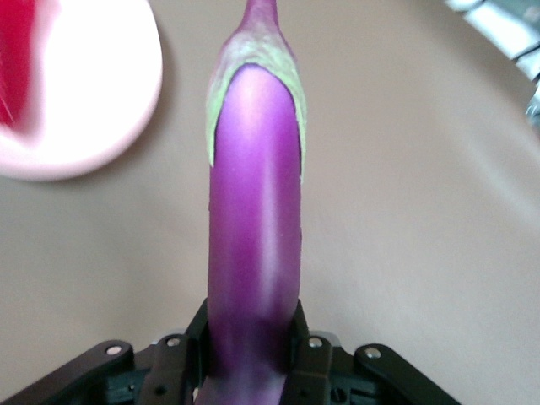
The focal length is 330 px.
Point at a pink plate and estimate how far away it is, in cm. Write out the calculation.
Location: (96, 58)
Edges: (29, 90), (159, 90)
Size in the image = 159 - 29 = 130 px
Real size ≈ 11.2 cm
Depth = focal length × real size / size in the image = 330 × 11.2 / 130 = 28.4 cm
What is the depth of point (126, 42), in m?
0.28
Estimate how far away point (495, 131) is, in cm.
35.0
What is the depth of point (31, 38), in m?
0.28
